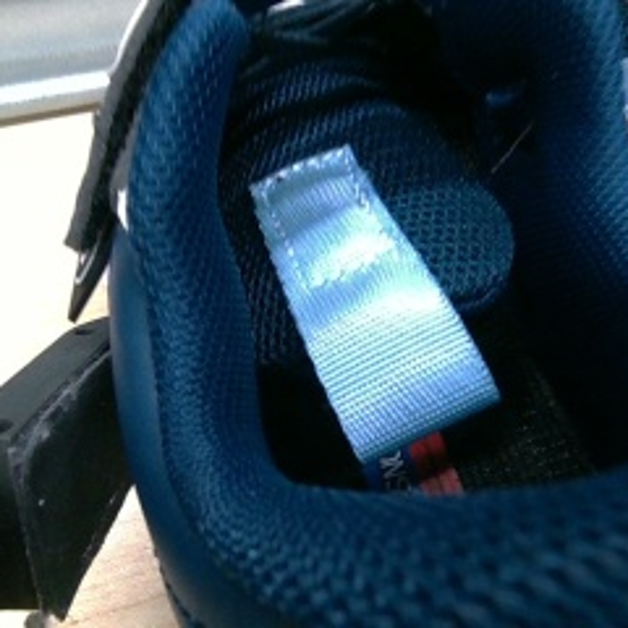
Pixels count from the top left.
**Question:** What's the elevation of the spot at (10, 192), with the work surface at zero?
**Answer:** Its height is 0.0 in.

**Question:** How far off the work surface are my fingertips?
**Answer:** The drop is 1.2 in.

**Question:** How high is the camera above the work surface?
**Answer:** The camera is at 5.0 in.

